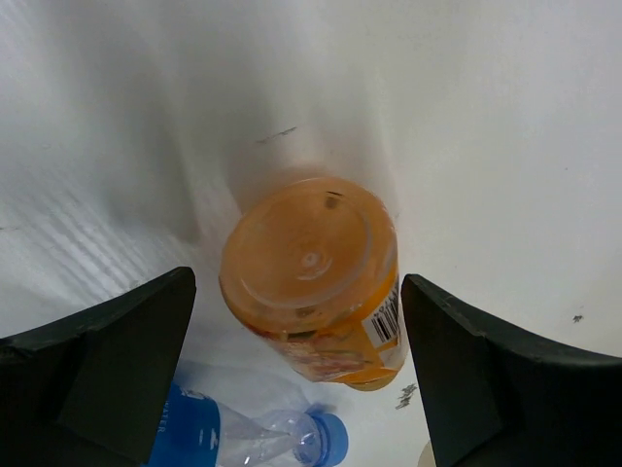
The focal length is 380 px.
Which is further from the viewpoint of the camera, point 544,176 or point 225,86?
point 544,176

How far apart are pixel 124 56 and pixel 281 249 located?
3.11 inches

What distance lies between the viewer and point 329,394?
25.6 centimetres

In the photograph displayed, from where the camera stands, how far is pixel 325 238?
135 millimetres

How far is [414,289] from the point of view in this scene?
5.15 inches

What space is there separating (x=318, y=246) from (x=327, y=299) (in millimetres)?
20

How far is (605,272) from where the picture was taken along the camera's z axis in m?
0.30

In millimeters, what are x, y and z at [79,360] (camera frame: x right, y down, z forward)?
(-48, 26, 78)

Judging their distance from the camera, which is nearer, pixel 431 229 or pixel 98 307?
pixel 98 307

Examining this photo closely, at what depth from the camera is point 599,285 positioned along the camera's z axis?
30.7cm

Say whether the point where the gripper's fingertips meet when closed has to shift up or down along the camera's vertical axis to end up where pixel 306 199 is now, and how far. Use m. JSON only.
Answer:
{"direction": "up", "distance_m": 0.031}

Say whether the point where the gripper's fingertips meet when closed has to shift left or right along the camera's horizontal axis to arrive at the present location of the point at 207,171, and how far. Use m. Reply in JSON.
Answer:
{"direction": "left", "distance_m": 0.033}

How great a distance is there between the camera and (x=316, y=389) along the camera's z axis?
0.25 meters

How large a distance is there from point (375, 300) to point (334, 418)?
0.16 m

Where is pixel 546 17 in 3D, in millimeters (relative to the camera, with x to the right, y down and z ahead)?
(100, -93, 160)

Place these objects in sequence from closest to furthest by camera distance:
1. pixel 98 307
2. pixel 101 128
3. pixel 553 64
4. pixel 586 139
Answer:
pixel 98 307, pixel 101 128, pixel 553 64, pixel 586 139

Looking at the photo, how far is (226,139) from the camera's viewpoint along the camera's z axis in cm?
14.1

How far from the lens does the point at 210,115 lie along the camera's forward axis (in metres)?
0.14

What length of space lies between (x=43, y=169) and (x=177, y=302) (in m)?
0.06

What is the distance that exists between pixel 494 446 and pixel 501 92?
0.502ft

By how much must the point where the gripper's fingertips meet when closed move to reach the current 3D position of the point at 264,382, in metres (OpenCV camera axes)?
(-0.021, 0.070, 0.077)

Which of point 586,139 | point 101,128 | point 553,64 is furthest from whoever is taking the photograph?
point 586,139

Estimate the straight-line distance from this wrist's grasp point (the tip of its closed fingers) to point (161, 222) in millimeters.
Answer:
57

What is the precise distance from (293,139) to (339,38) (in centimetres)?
4.0

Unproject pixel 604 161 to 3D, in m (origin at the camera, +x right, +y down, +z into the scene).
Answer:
(0.175, -0.045, 0.225)

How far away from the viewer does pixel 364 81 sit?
0.15m
